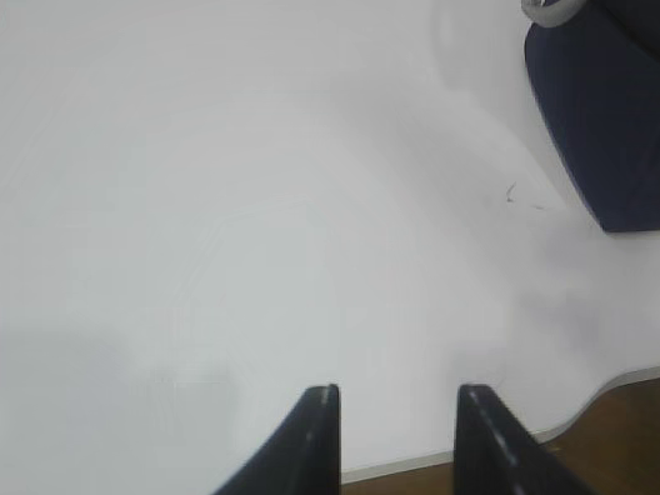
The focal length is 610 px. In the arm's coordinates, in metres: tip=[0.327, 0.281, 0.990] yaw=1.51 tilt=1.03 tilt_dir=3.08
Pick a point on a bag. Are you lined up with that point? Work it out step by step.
Bag: at (659, 81)
Spot straight below the gripper: below the picture
Error right in the picture ≈ 0.144 m
Error up in the picture ≈ 0.235 m
Picture right, in the arm's axes = (cos(yaw), sin(yaw)) = (cos(1.51), sin(1.51)) = (0.061, 0.998)
Picture up, in the arm's axes = (-sin(yaw), cos(yaw)) = (-0.998, 0.061)
Move = error right × picture right + error up × picture up = 0.144 × (0.061, 0.998) + 0.235 × (-0.998, 0.061) = (-0.226, 0.158) m
Goal = tip + move = (0.327, 0.281) + (-0.226, 0.158) = (0.101, 0.439) m
Length of the move = √((-0.226)² + 0.158²) = 0.276 m
Lined up (within 0.02 m)? 0.276 ≥ 0.02, so no
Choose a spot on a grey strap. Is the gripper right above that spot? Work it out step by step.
Grey strap: at (554, 15)
Spot straight below the gripper: below the picture
Error right in the picture ≈ 0.102 m
Error up in the picture ≈ 0.315 m
Picture right, in the arm's axes = (cos(yaw), sin(yaw)) = (cos(1.51), sin(1.51)) = (0.061, 0.998)
Picture up, in the arm's axes = (-sin(yaw), cos(yaw)) = (-0.998, 0.061)
Move = error right × picture right + error up × picture up = 0.102 × (0.061, 0.998) + 0.315 × (-0.998, 0.061) = (-0.308, 0.121) m
Goal = tip + move = (0.327, 0.281) + (-0.308, 0.121) = (0.019, 0.402) m
Length of the move = √((-0.308)² + 0.121²) = 0.331 m
Lined up (within 0.02 m)? 0.331 ≥ 0.02, so no
